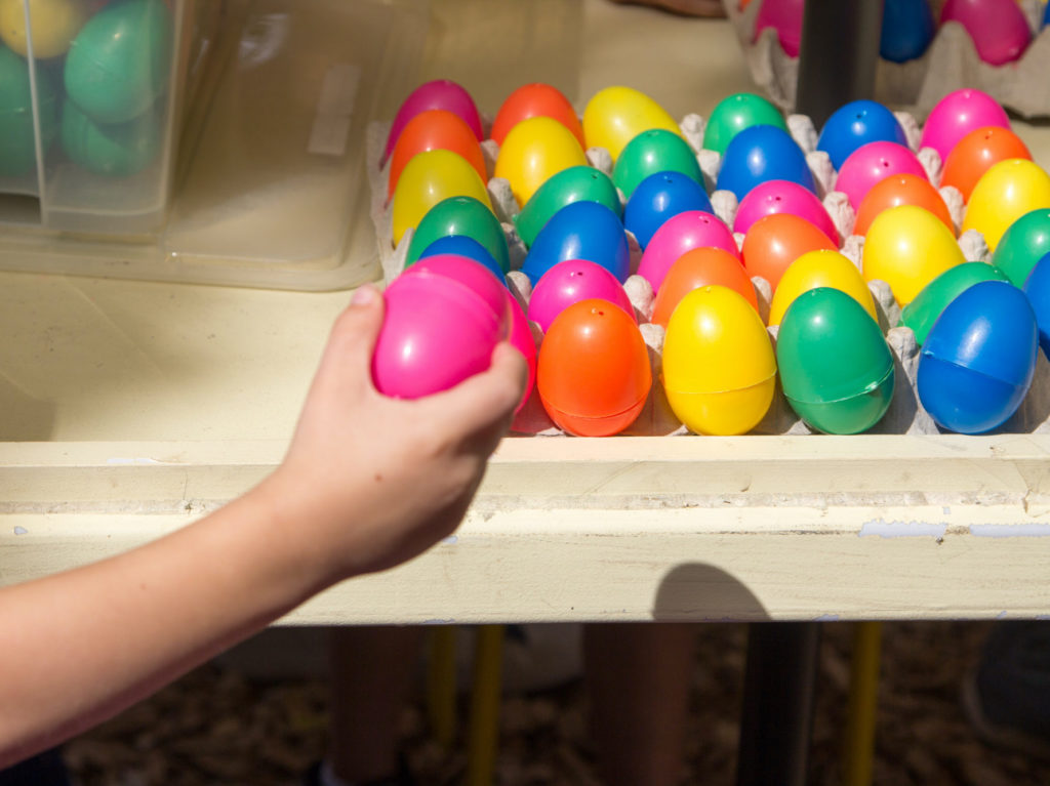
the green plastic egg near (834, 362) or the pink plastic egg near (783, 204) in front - the green plastic egg
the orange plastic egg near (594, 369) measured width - 1.6in
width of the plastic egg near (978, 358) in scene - 1.6in
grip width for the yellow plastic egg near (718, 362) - 1.6in
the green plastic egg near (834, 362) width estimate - 1.6in
